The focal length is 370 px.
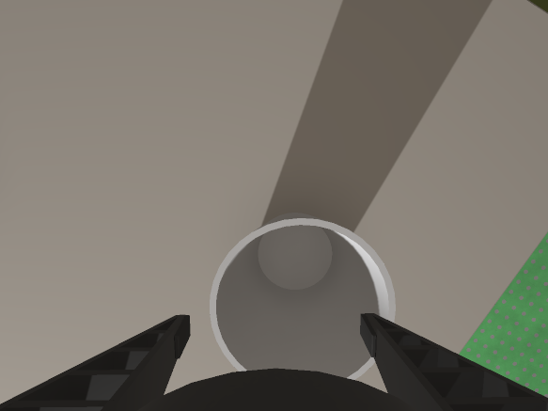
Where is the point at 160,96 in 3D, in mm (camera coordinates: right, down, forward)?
(-78, -75, 252)

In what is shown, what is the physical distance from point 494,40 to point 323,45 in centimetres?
11.2

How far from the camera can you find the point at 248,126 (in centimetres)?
25.3

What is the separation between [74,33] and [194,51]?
0.268 feet

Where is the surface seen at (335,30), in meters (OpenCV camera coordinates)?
(0.040, -0.116, 0.244)

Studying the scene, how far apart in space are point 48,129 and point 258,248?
0.555ft

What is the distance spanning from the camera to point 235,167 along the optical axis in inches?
10.13

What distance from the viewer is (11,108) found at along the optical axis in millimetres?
256

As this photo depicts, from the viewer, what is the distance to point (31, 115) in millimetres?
256

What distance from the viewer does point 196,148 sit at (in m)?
0.256

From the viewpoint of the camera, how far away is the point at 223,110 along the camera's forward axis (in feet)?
0.828

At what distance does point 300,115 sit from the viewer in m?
0.252

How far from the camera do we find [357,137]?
0.253 meters

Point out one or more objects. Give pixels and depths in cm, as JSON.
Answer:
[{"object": "cup", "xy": [299, 297], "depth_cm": 25.2}]

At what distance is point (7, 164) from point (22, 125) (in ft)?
0.098
